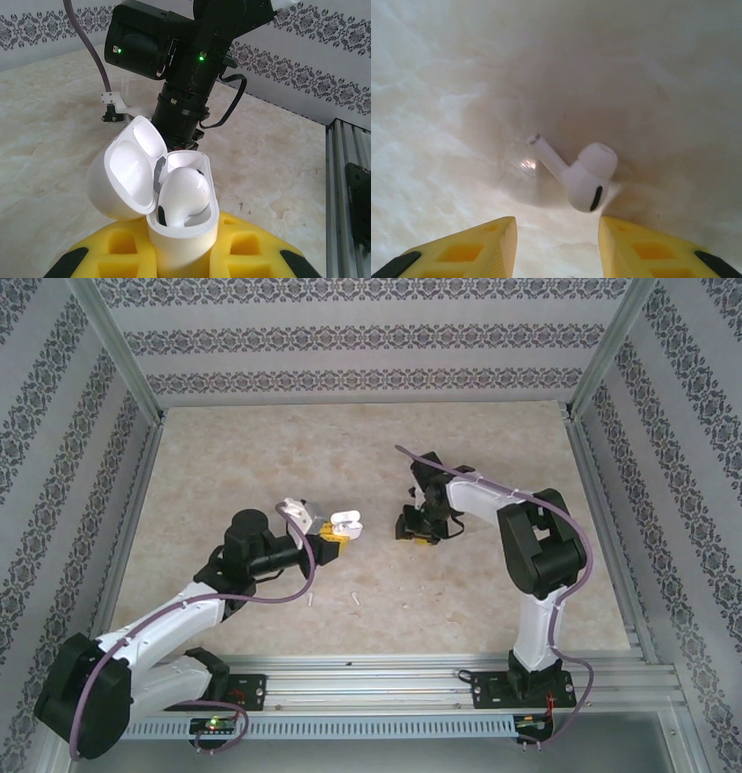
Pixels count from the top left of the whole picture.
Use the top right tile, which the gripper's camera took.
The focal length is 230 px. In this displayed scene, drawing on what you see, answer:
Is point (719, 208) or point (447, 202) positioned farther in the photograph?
point (447, 202)

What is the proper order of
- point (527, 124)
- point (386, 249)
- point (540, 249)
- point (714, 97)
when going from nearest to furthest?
point (714, 97), point (527, 124), point (540, 249), point (386, 249)

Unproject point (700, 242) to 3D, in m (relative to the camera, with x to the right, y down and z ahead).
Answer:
(0.051, 0.036, 0.081)

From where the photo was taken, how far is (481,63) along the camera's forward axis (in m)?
0.08

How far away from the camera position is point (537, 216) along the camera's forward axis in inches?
4.08

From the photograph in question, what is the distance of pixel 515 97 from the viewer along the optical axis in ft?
0.27

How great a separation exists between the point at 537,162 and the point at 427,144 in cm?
5.8

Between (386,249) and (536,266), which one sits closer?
(536,266)

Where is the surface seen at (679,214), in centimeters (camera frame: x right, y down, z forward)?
(4.3, 2.6, 7.9)

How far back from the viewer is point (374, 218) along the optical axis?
0.16 meters

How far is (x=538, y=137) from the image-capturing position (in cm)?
8.6

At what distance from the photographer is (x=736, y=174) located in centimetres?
6.8

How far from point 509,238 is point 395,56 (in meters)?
0.09

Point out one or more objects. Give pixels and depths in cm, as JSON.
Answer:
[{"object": "worktop", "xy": [458, 86], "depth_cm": 8.9}]

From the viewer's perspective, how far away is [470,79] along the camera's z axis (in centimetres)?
8.6

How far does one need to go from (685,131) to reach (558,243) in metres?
0.07

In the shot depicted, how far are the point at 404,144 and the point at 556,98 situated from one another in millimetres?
87

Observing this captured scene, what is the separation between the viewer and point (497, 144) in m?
0.09
